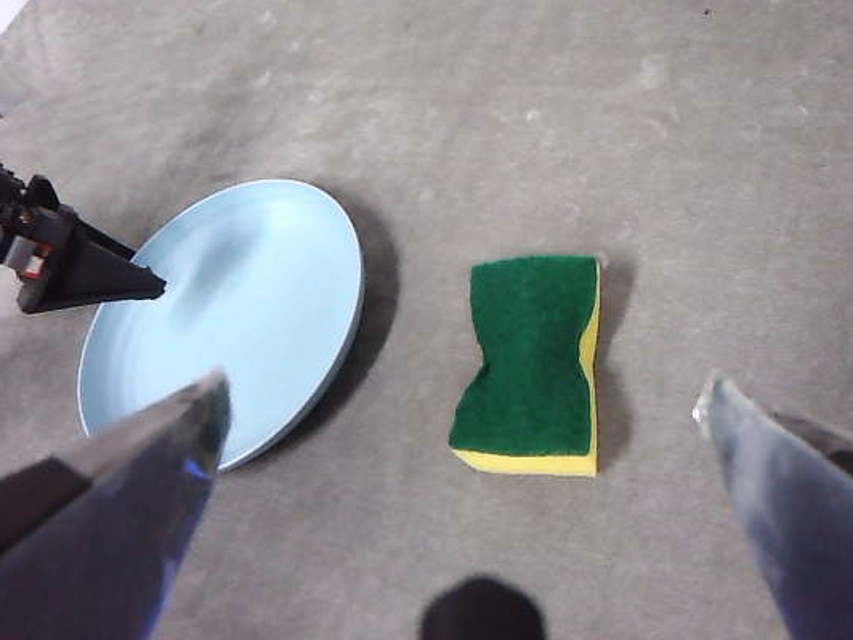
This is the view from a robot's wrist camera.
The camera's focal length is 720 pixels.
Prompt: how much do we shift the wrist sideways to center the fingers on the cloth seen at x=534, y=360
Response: 30 millimeters to the right

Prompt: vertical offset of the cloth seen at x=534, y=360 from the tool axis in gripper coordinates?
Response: 97 millimeters down

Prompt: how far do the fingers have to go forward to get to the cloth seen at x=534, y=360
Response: 181 millimeters

